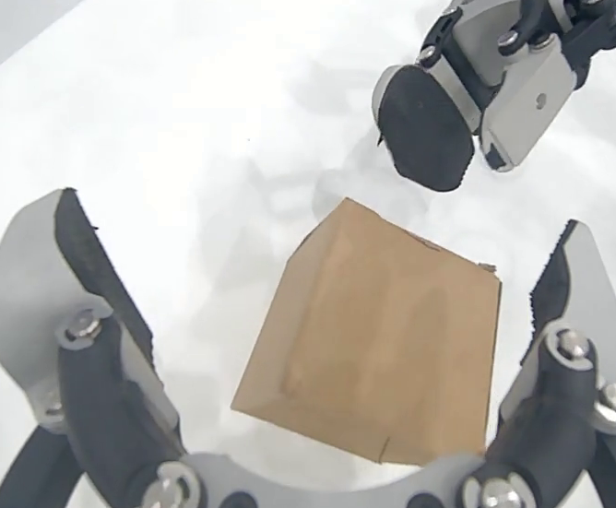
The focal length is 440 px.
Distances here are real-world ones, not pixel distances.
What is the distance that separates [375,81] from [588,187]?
22.5cm

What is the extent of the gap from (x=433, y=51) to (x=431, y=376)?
137 millimetres

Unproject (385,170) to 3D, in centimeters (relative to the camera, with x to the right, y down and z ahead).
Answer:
(5.4, -5.8, 30.1)

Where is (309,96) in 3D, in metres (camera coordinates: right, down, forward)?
(0.001, -0.110, 0.300)

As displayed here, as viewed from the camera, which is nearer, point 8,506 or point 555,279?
point 8,506

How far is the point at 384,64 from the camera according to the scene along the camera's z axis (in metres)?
0.34

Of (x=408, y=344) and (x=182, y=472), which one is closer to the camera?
(x=182, y=472)

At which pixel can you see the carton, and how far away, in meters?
(375, 346), 0.162 meters

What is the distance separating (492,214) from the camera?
1.062ft

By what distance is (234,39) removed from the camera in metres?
0.29

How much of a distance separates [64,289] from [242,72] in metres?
0.24

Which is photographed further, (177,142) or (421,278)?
(177,142)

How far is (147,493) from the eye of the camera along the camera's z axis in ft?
0.20

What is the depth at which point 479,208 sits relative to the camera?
321 mm

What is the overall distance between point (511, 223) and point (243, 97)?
21.8cm

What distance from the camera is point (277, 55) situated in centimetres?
30.3

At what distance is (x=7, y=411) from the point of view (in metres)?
0.18

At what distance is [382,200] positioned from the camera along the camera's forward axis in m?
0.29
